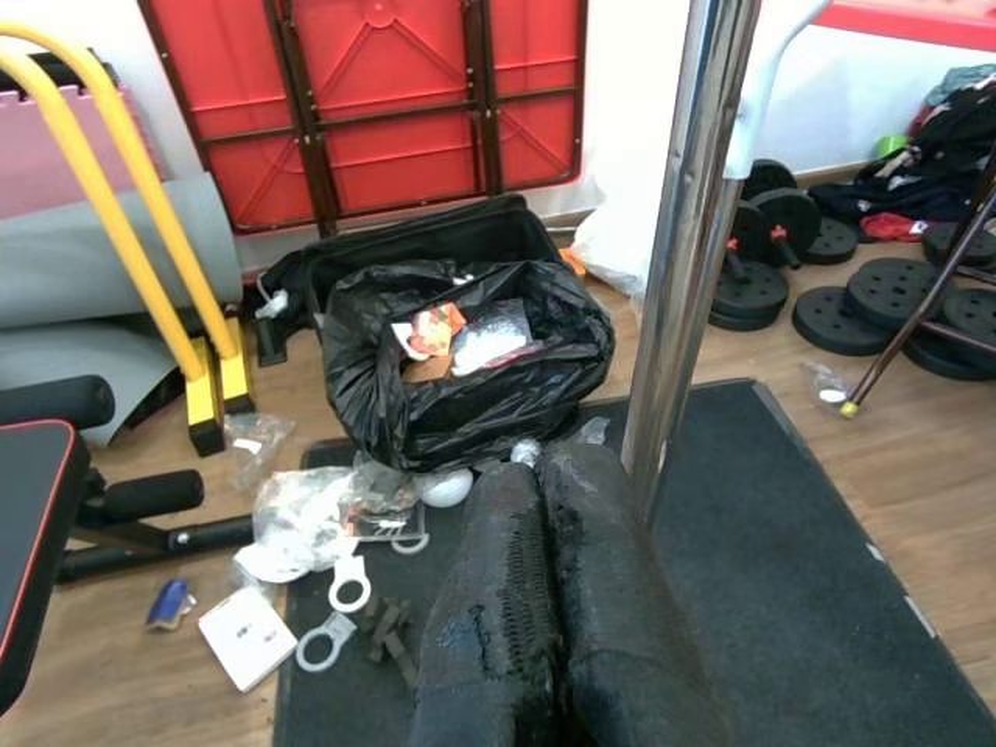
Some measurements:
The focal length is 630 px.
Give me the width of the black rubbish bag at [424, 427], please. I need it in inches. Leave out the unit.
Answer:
19.3
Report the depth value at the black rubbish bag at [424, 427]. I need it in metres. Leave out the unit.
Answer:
1.061
